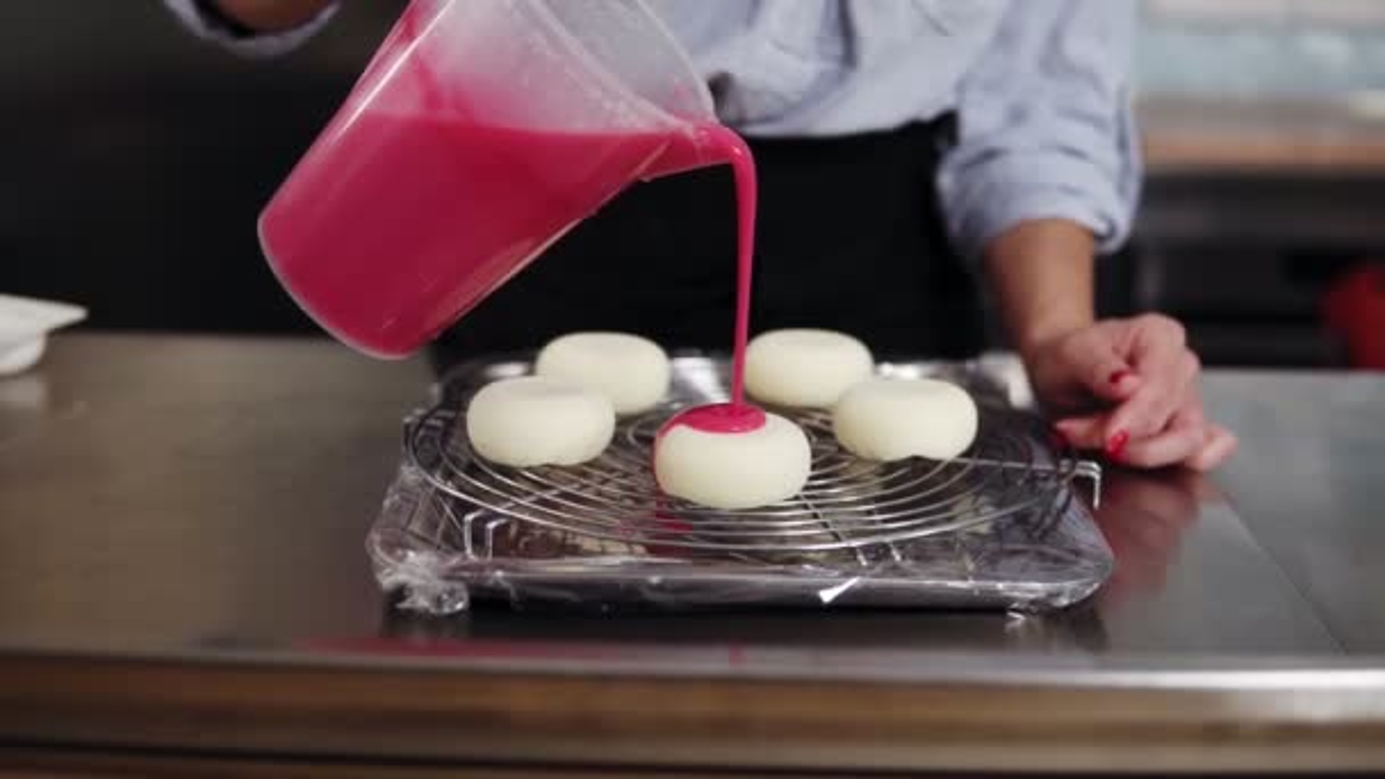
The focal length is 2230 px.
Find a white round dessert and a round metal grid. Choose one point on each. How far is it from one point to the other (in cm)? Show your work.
White round dessert: pixel (734, 463), depth ≈ 99.4 cm
Round metal grid: pixel (796, 522), depth ≈ 99.5 cm
Gap in the image plane ≈ 3.8 cm
Depth gap = 99.5 - 99.4 = 0.1 cm
Total distance = √(gap in the image plane² + depth gap²) = √(3.8² + 0.1²) = 3.8 cm
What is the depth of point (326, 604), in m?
0.945
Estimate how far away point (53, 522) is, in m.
1.021
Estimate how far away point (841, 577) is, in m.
0.936
